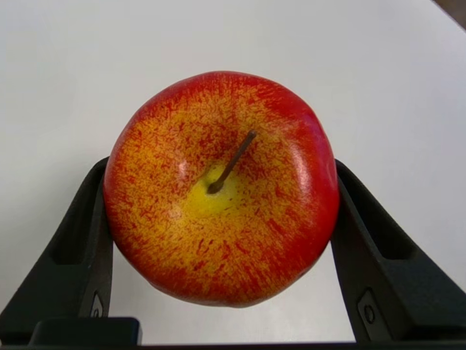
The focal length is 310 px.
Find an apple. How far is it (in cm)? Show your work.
Position in the image: (223, 246)
Edges: (108, 163), (336, 214)
Size in the image = sqrt((336 - 108)^2 + (214 - 163)^2) = 234 px
True size: about 6.7 cm
Distance = focal length * true size / size in the image = 310 * 6.7 / 234 = 8.9 cm
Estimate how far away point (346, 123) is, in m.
0.309
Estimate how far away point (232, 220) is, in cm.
8.5
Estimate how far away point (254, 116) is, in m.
0.087
